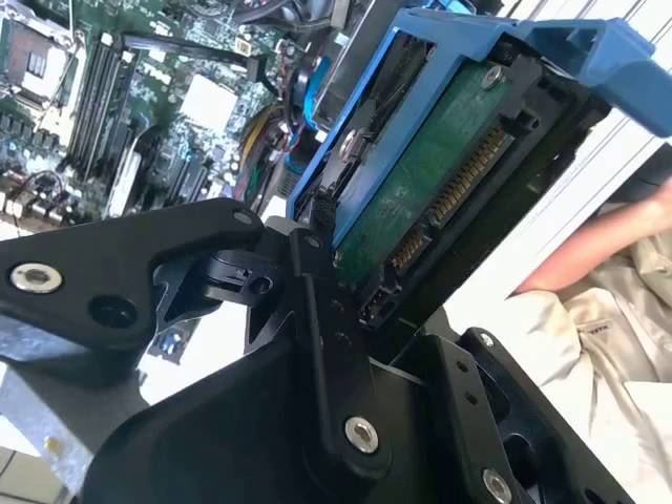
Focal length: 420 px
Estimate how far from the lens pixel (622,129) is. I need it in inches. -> around 17.7 inches
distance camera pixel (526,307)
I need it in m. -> around 0.684 metres
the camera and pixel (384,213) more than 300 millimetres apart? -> no
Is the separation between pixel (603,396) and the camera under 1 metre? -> yes
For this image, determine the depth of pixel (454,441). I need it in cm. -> around 7.4 centimetres
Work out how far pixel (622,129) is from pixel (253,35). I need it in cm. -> around 40.1 centimetres
